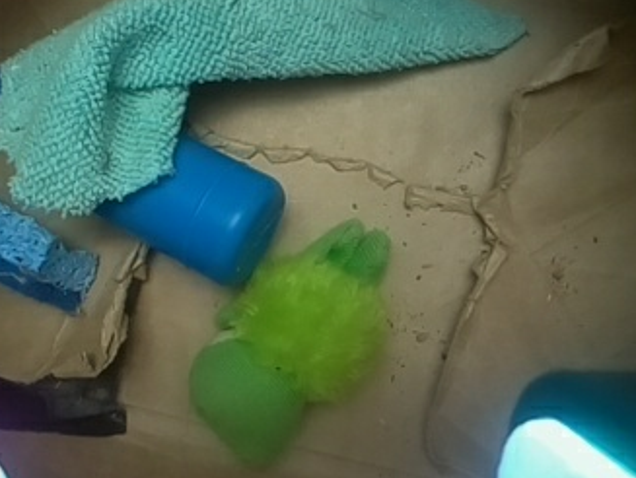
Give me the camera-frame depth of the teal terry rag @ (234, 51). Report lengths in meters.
Approx. 0.184 m.
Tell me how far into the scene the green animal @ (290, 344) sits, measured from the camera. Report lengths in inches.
Approx. 7.5 in.
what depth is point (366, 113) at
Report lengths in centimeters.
Approx. 21.6 cm.
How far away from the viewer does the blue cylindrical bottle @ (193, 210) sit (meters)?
Approx. 0.175 m.
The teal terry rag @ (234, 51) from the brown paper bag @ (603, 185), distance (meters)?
Approx. 0.122 m.
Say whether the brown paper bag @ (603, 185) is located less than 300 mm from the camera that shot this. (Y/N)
Y.
